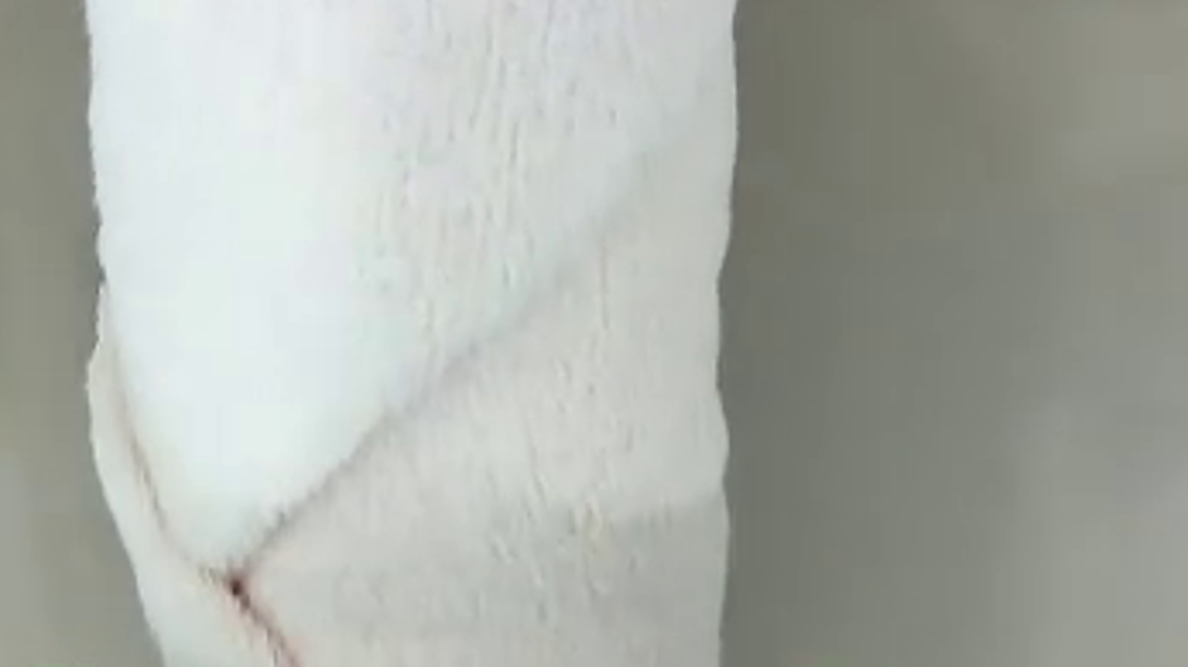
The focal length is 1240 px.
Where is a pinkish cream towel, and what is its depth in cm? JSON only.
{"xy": [415, 261], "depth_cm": 11.4}
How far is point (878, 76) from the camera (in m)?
0.174
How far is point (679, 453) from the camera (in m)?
0.130
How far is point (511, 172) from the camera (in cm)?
11.4
